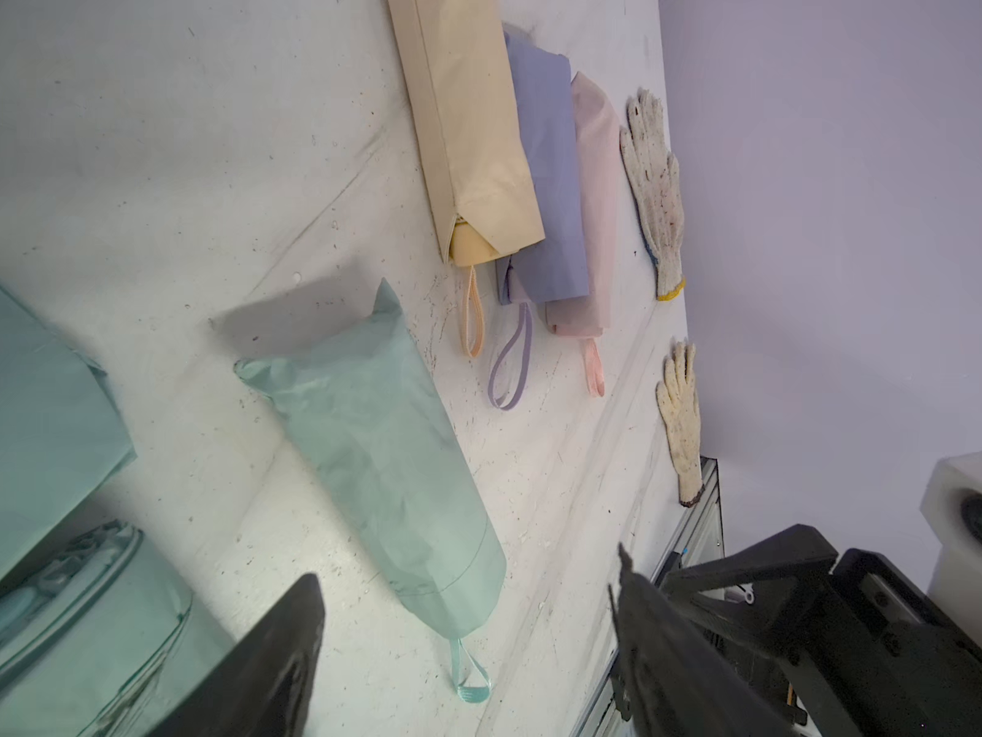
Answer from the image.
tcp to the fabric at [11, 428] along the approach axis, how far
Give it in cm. 3.7 cm
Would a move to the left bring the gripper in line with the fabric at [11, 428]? yes
